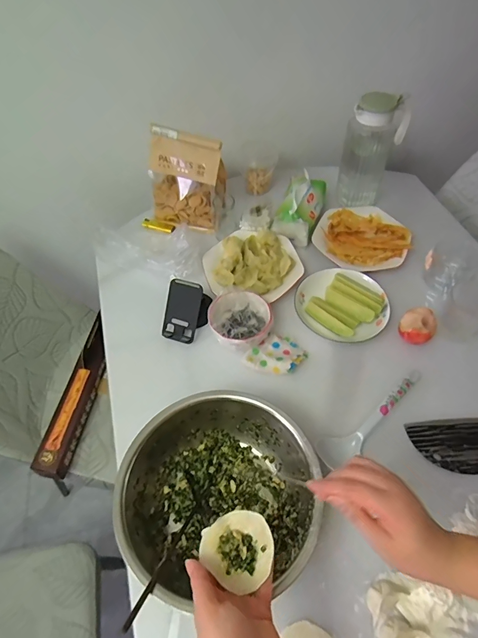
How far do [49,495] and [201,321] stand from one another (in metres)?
1.015

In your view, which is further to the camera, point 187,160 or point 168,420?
point 187,160

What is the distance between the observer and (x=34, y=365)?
102.0 cm

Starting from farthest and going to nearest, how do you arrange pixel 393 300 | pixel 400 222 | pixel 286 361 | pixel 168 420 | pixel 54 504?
pixel 54 504, pixel 400 222, pixel 393 300, pixel 286 361, pixel 168 420

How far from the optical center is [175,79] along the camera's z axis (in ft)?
3.098

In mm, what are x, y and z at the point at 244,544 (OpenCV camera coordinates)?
(5, 238, 413)

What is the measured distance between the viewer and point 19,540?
1284 mm

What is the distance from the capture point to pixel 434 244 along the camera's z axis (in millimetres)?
857

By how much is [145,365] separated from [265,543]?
41.6 cm

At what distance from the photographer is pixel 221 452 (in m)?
0.622

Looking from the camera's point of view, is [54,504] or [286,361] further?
[54,504]

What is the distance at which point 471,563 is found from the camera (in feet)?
1.151

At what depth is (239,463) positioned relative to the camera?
0.617 meters

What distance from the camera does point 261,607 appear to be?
394mm

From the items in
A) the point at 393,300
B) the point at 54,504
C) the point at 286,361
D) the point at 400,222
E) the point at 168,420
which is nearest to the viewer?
the point at 168,420

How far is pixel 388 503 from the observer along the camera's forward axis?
1.202 ft

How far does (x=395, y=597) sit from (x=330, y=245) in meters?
0.645

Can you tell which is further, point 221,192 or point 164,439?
point 221,192

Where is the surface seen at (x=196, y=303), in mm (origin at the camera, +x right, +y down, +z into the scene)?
(-82, -29, 754)

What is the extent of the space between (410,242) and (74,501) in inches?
52.73

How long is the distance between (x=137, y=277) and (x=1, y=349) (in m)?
0.406

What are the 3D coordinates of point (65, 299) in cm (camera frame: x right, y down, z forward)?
(-48.5, -5.6, 109.6)

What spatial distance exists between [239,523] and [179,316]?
424 mm
